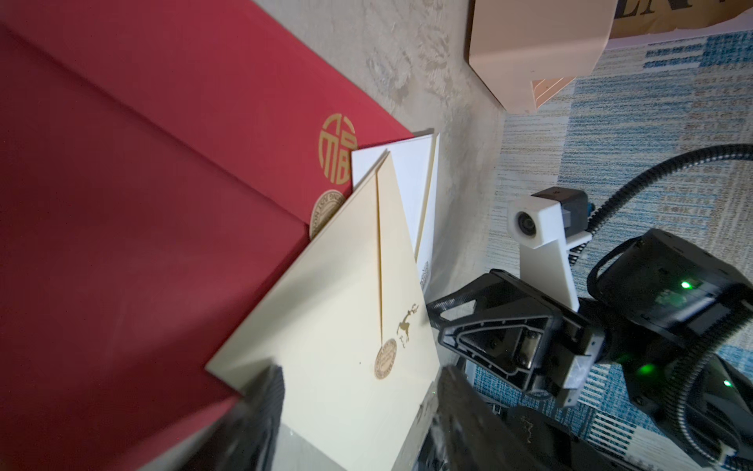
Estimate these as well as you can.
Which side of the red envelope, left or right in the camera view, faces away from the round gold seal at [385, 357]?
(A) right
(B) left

B

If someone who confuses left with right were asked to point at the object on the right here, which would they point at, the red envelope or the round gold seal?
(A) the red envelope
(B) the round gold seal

A

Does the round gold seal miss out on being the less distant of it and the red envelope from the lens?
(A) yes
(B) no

A

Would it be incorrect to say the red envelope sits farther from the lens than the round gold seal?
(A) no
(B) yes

B

